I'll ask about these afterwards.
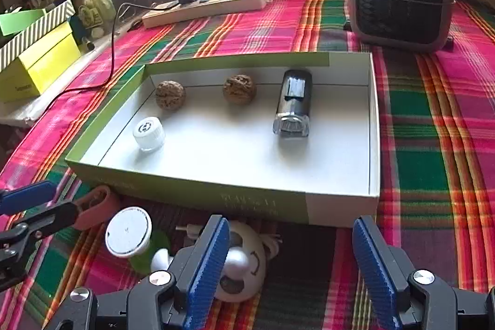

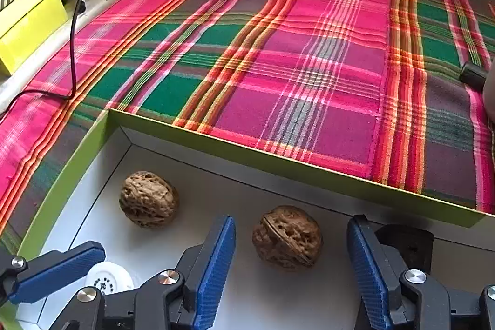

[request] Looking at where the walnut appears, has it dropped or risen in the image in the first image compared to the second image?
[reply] risen
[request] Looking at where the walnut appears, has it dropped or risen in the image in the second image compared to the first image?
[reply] dropped
